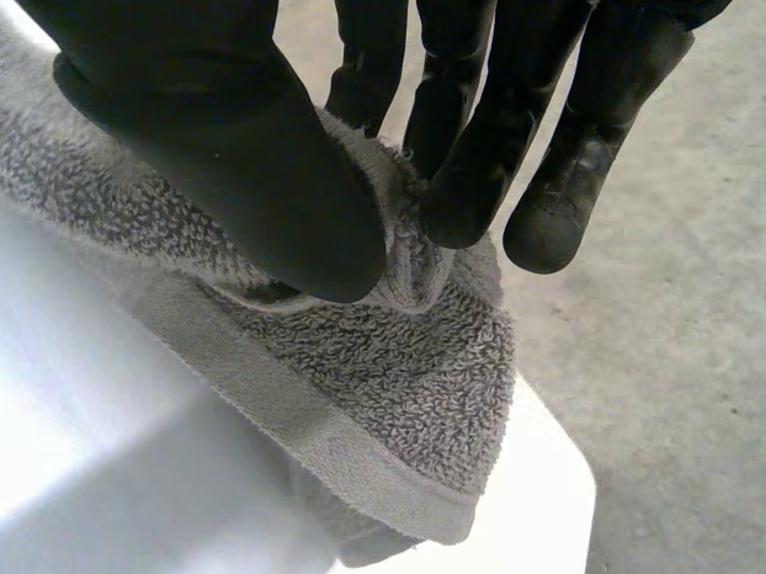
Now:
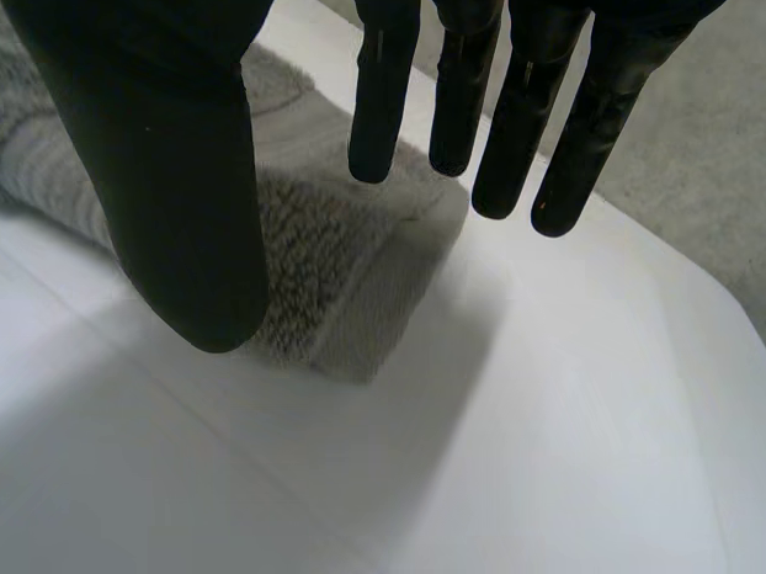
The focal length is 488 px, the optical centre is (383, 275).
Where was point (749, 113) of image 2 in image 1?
[635, 364]
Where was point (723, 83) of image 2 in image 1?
[623, 337]
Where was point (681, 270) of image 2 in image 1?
[560, 458]
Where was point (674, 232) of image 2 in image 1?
[569, 422]
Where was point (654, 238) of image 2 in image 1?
[553, 424]
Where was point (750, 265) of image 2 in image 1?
[616, 463]
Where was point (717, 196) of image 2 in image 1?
[603, 409]
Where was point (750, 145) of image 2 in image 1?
[632, 385]
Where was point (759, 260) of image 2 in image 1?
[622, 462]
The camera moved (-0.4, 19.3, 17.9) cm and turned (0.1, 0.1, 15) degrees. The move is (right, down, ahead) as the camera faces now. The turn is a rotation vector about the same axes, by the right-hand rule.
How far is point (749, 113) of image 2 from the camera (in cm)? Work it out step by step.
In image 1: (635, 364)
Lens distortion: small
With the camera's turn undone = (635, 364) rotated by (-0.1, -0.1, -15) degrees = (649, 297)
Disparity in y = 297 − 113 = 184 px
Pixels from centre = 297 − 275 = 22 px
Depth = (focal length × move down − pixels from centre × move ahead) ÷ disparity = (488 × 19.3 − 22 × 17.9) ÷ 184 = (9418.4 − 393.8) ÷ 184 = 9024.6 ÷ 184 = 49.0 cm
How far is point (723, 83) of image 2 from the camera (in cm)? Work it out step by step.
In image 1: (623, 337)
Lens distortion: small
With the camera's turn undone = (623, 337) rotated by (-0.1, -0.1, -15) degrees = (630, 274)
Disparity in y = 274 − 83 = 191 px
Pixels from centre = 274 − 275 = -1 px
Depth = (focal length × move down − pixels from centre × move ahead) ÷ disparity = (488 × 19.3 − (-1) × 17.9) ÷ 191 = (9418.4 − (-17.9)) ÷ 191 = 9436.3 ÷ 191 = 49.4 cm
